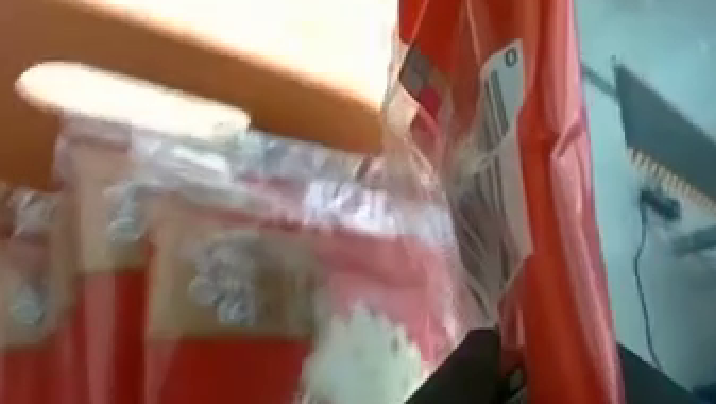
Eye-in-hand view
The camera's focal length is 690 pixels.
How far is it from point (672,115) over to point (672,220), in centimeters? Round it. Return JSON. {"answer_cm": 56}
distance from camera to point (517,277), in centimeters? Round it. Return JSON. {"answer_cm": 7}
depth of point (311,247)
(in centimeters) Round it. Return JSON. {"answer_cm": 17}
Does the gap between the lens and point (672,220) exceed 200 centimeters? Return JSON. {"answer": true}
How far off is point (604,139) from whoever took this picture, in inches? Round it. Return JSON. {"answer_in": 95}
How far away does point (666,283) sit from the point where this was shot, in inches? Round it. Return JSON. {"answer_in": 95}
